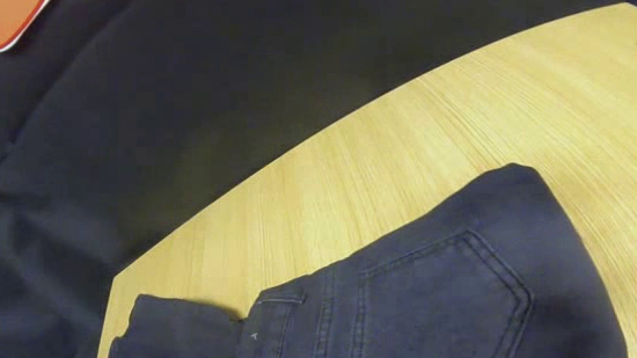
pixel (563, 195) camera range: 26.8 cm.
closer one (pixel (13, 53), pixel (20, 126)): Pixel (13, 53).
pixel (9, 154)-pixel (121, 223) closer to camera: Pixel (9, 154).
